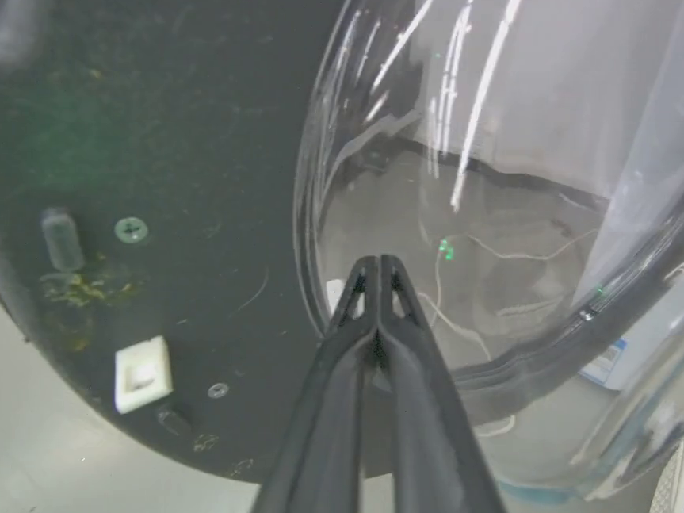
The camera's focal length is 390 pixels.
Distance of the point at (x=50, y=442) from the lens? Give it in centimeters.
~68.3 cm.

What's the depth of the point at (x=161, y=495) in this frame? Give it in centimeters.
~58.8 cm.

depth from camera for the point at (x=30, y=465)
Give it in centimeters.
~65.6 cm.

Next, the distance between the point at (x=161, y=495) and the point at (x=69, y=503). Give it in centimeters.
~14.0 cm.

The point at (x=69, y=503) is how far from the camera? Give it in centimeters.
~60.1 cm.

What's the distance to the point at (x=155, y=465) from the camera position? Give it in centimeters.
~62.2 cm.

If I'm looking through this camera, how far away is the point at (x=181, y=506)? Give it in centimeters.
~57.3 cm.

